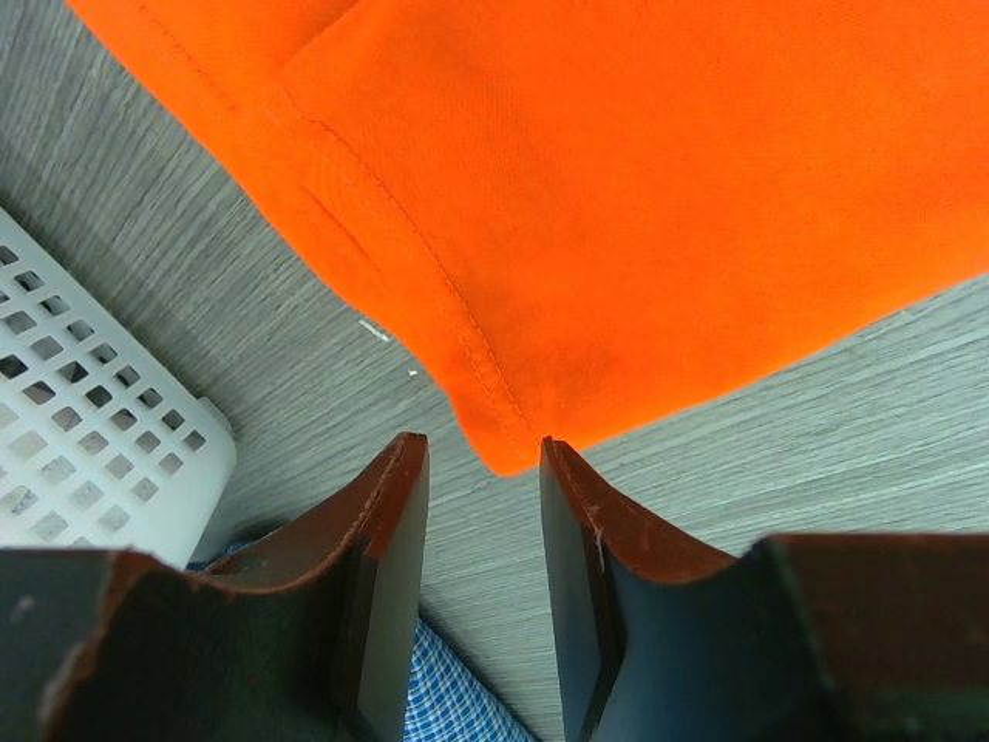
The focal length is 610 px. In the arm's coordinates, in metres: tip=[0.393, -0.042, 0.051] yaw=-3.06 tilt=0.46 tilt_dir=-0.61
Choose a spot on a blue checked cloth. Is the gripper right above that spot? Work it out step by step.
Blue checked cloth: pixel (452, 710)
Going straight down, the gripper lands at: (516, 390)
Offset right in the image ≈ -0.021 m
Offset up in the image ≈ -0.168 m
Image right, in the arm's axes = (cos(yaw), sin(yaw)) = (cos(-3.06), sin(-3.06)) = (-0.997, -0.082)
Image up, in the arm's axes = (-sin(yaw), cos(yaw)) = (0.082, -0.997)
Move = offset right * image right + offset up * image up = -0.021 * (-0.997, -0.082) + (-0.168) * (0.082, -0.997) = (0.007, 0.169) m
New position = tip + move = (0.393, -0.042) + (0.007, 0.169) = (0.400, 0.127) m
Distance to move = sqrt(0.007^2 + 0.169^2) = 0.169 m
Lined up (within 0.02 m)? 0.169 >= 0.02, so no
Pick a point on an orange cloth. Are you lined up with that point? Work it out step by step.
Orange cloth: pixel (609, 209)
Going straight down, the gripper lands at: (516, 390)
Offset right in the image ≈ 0.019 m
Offset up in the image ≈ 0.054 m
Image right, in the arm's axes = (cos(yaw), sin(yaw)) = (cos(-3.06), sin(-3.06)) = (-0.997, -0.082)
Image up, in the arm's axes = (-sin(yaw), cos(yaw)) = (0.082, -0.997)
Move = offset right * image right + offset up * image up = 0.019 * (-0.997, -0.082) + 0.054 * (0.082, -0.997) = (-0.015, -0.055) m
New position = tip + move = (0.393, -0.042) + (-0.015, -0.055) = (0.378, -0.097) m
Distance to move = sqrt((-0.015)^2 + (-0.055)^2) = 0.057 m
Lined up (within 0.02 m)? 0.057 >= 0.02, so no
